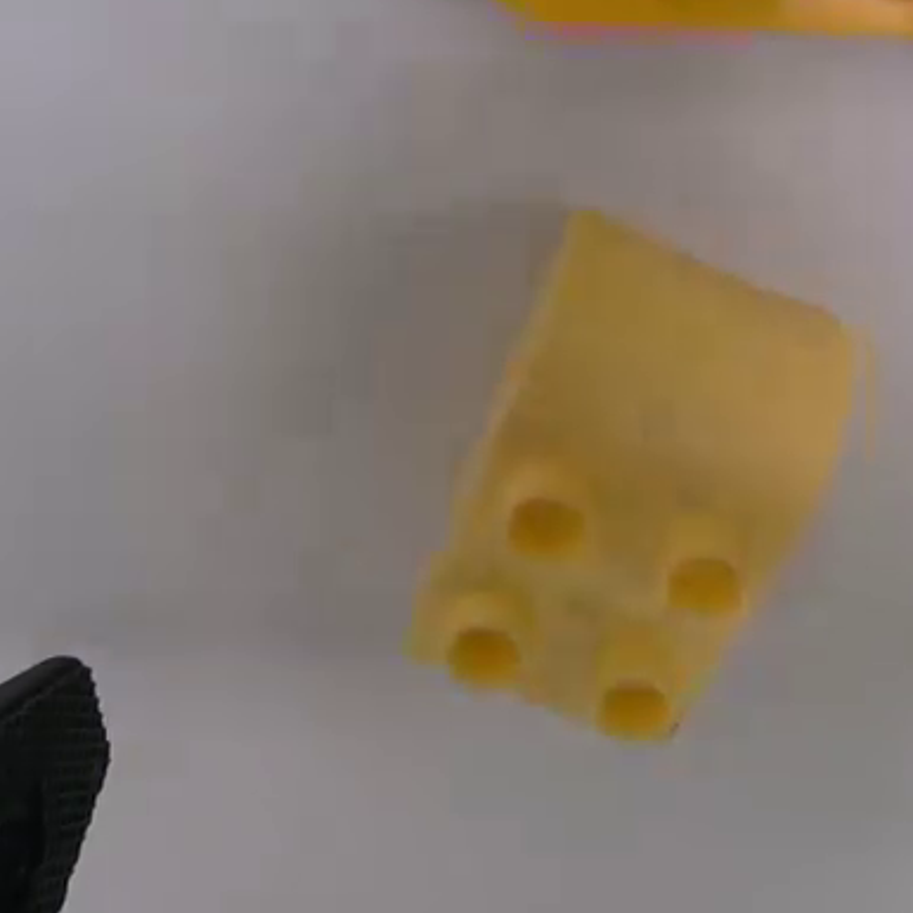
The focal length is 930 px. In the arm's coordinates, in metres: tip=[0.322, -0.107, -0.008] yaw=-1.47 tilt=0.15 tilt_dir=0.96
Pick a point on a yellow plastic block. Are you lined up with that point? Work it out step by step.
Yellow plastic block: at (649, 474)
Going straight down, the gripper lands at: (552, 690)
Offset right in the image ≈ 0.009 m
Offset up in the image ≈ 0.024 m
Image right, in the arm's axes = (cos(yaw), sin(yaw)) = (cos(-1.47), sin(-1.47)) = (0.101, -0.995)
Image up, in the arm's axes = (-sin(yaw), cos(yaw)) = (0.995, 0.101)
Move = offset right × image right + offset up × image up = 0.009 × (0.101, -0.995) + 0.024 × (0.995, 0.101) = (0.025, -0.007) m
Goal = tip + move = (0.322, -0.107) + (0.025, -0.007) = (0.347, -0.114) m
Distance to move = √(0.025² + (-0.007)²) = 0.026 m
Lined up (within 0.02 m)? 0.026 ≥ 0.02, so no
